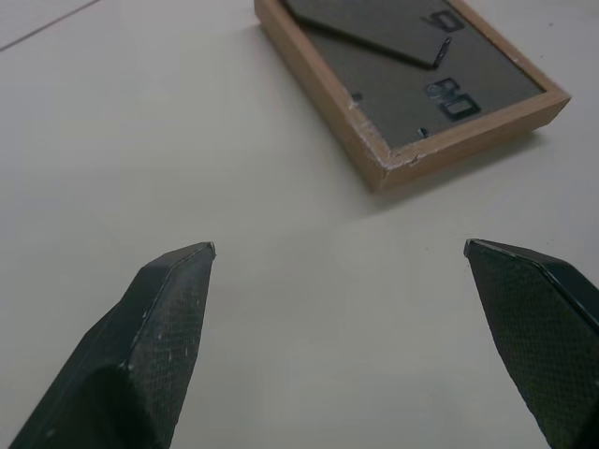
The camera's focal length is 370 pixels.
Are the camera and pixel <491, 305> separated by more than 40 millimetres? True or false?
True.
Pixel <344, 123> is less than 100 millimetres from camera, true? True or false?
False.
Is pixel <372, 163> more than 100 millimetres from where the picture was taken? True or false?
True.
